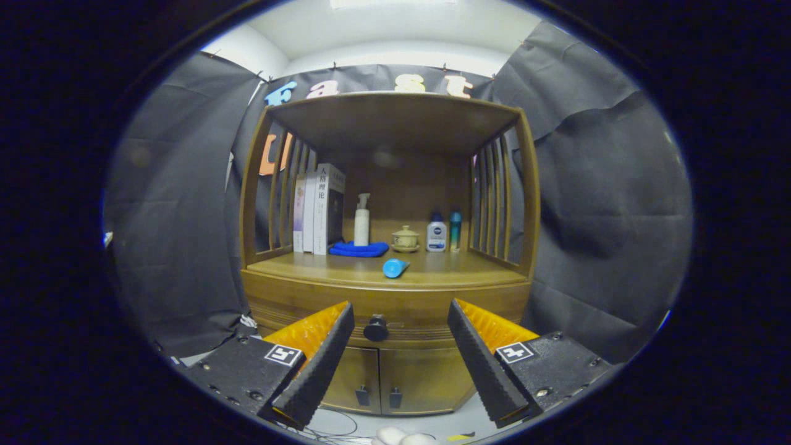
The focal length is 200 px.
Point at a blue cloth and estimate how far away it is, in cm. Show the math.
Location: (344, 249)
Opposite edges: (330, 249), (387, 250)
Size in pixels = √((387 - 330)² + (250 - 249)²) = 57 px
Physical size ≈ 15.6 cm
Depth = focal length · physical size / size in pixels = 200 · 15.6 / 57 = 54.7 cm
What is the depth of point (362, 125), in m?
0.420
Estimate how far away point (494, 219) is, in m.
0.492
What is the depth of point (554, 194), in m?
0.707
